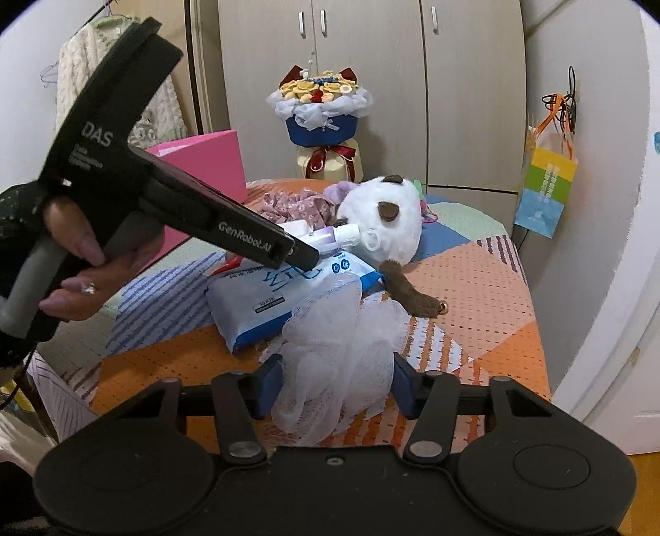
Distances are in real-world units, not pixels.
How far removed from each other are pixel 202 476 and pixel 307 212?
272mm

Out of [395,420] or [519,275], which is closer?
[395,420]

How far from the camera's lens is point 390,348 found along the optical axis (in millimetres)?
130

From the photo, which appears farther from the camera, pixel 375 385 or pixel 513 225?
pixel 513 225

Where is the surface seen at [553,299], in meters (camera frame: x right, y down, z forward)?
(0.552, 0.017, 0.632)

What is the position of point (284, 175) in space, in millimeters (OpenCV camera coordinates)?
(-180, -427, 1060)

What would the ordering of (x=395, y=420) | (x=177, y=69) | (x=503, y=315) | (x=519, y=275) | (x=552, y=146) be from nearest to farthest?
(x=395, y=420)
(x=503, y=315)
(x=519, y=275)
(x=552, y=146)
(x=177, y=69)

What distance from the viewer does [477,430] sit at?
0.135m

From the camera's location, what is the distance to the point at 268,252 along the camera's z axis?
0.158m

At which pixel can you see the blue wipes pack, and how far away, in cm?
(263, 297), 20.6 cm

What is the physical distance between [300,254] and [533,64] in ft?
3.613

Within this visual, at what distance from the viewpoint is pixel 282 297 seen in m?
0.204

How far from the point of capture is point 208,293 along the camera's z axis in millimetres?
231

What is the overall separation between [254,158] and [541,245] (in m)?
1.017

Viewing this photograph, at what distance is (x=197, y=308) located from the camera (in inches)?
9.34

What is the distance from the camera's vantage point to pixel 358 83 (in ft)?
2.703

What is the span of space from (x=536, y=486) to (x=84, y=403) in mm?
239

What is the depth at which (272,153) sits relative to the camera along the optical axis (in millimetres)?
1020

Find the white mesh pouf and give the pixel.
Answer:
(338, 342)
